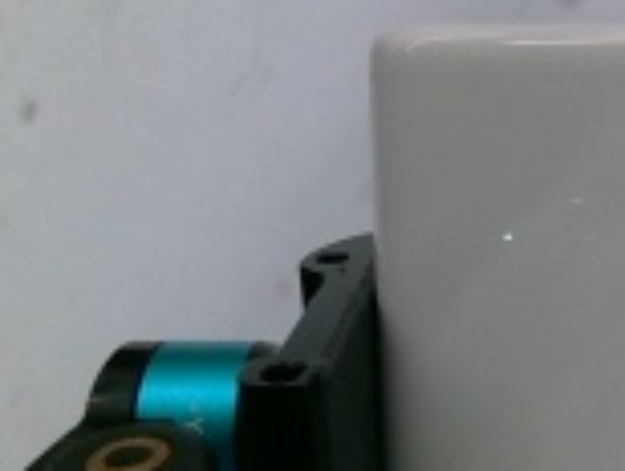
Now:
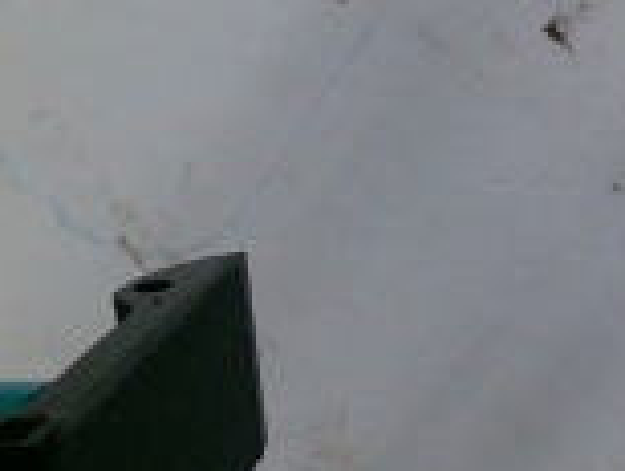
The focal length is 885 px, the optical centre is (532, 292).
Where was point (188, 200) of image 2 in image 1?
hidden
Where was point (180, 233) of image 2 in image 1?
out of view
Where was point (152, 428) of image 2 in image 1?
on the gripper
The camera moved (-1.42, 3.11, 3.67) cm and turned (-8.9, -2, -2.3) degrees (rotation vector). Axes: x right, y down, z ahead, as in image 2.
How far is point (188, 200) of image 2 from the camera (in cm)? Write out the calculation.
Same point in image 1: hidden, so can't triangulate
Estimated depth ≈ 23.2 cm
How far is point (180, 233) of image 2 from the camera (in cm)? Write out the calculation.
Same point in image 1: out of view, so can't triangulate
Estimated depth ≈ 23.2 cm
